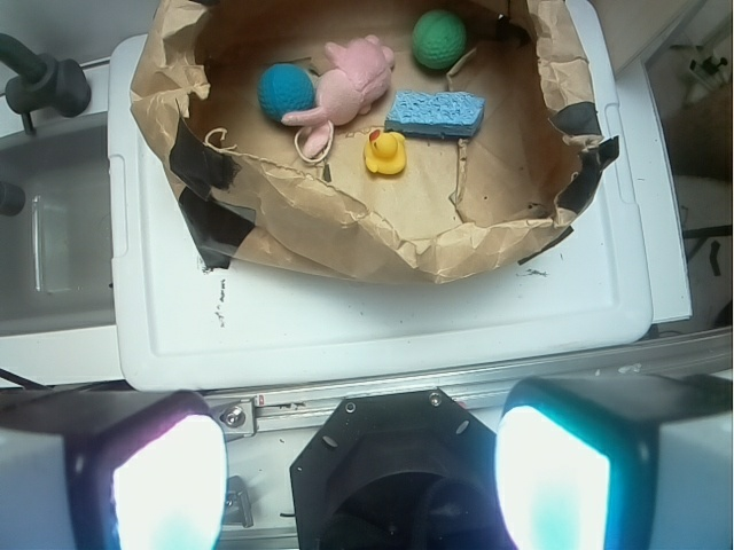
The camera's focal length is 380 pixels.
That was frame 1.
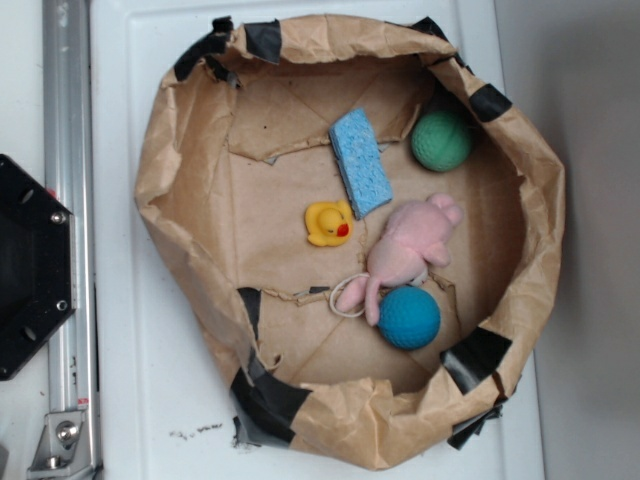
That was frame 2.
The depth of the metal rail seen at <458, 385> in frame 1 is 0.274 metres.
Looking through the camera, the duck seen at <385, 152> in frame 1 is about 0.272 metres away.
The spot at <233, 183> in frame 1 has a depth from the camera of 0.178 metres.
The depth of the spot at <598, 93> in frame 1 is 0.281 metres.
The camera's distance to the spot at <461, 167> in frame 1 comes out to 0.286 metres.
